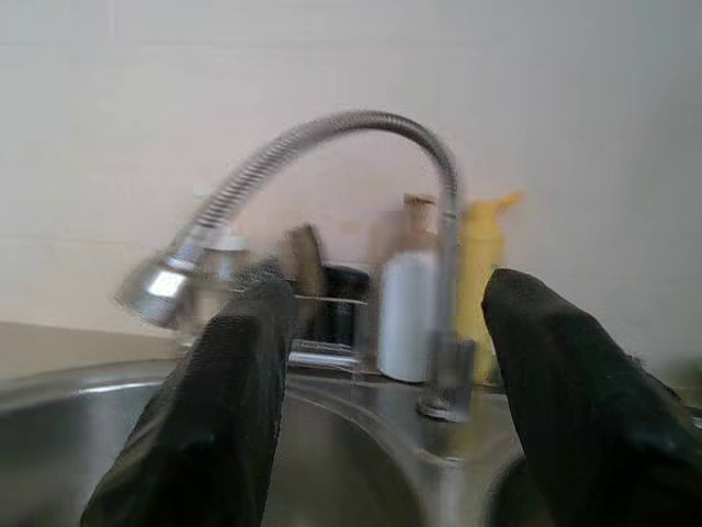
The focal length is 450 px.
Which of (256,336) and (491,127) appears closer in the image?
(256,336)

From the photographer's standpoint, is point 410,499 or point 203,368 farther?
point 410,499

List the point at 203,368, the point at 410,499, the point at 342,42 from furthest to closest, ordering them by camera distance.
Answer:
1. the point at 342,42
2. the point at 410,499
3. the point at 203,368

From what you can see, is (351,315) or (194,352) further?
(351,315)

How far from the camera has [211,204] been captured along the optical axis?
0.926 ft

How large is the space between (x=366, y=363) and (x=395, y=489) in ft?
0.498

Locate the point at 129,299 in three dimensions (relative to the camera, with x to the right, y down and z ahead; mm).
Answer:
(-130, 24, 264)

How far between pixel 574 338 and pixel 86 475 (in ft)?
1.535

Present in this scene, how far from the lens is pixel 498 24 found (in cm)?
46.2

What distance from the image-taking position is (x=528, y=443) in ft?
0.257

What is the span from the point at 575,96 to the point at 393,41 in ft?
0.650

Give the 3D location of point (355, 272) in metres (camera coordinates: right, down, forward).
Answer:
(0.006, 0.016, 0.478)

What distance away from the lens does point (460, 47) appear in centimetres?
47.0

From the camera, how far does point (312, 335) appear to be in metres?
0.459

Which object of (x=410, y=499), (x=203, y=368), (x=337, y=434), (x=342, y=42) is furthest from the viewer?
(x=342, y=42)

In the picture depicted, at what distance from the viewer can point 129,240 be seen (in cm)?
54.9

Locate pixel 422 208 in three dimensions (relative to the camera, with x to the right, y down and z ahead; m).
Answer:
(0.072, -0.049, 0.444)

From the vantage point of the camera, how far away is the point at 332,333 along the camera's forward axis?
0.457 meters

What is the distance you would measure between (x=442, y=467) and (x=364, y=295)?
0.186 m

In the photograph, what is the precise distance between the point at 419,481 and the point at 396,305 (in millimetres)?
172

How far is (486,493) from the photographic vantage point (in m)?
0.300

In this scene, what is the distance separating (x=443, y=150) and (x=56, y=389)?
15.88 inches

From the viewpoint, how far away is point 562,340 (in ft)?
0.225
